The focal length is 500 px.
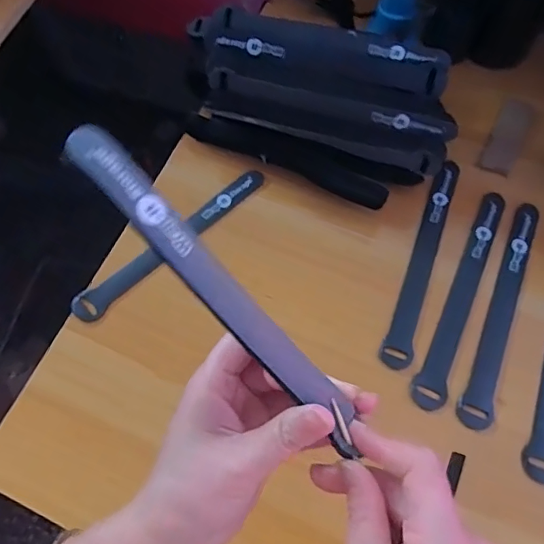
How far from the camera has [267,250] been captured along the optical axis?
42.2 cm

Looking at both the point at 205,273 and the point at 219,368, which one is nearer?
the point at 205,273

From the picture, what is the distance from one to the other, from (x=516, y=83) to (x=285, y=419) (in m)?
0.46

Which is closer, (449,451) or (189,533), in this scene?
(189,533)

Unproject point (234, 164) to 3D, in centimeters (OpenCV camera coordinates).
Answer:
(-3.8, -10.8, 50.2)

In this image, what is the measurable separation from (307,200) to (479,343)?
19.1 centimetres

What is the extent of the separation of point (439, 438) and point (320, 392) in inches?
6.56

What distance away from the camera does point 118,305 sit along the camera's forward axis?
41.2 centimetres

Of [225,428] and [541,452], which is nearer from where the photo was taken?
[225,428]

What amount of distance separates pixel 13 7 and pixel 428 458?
1.938 feet

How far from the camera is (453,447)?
14.15 inches

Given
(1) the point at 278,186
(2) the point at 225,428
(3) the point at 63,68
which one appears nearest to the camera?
(2) the point at 225,428

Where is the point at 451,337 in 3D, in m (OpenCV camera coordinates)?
(0.143, 0.052, 0.393)

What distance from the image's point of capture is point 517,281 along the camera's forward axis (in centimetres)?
41.1

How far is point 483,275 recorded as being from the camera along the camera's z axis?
1.361 ft

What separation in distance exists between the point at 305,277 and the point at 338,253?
3.9 centimetres

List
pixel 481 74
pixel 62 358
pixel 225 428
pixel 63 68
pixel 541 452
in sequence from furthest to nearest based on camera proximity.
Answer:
pixel 63 68, pixel 481 74, pixel 62 358, pixel 541 452, pixel 225 428

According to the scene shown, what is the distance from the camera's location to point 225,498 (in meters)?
0.24

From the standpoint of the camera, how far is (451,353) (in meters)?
0.39

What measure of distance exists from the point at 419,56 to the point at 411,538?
1.253ft

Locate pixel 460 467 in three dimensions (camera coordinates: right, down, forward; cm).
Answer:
(13.5, 14.0, 35.4)

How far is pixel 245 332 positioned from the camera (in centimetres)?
23.0

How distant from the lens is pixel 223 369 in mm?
254
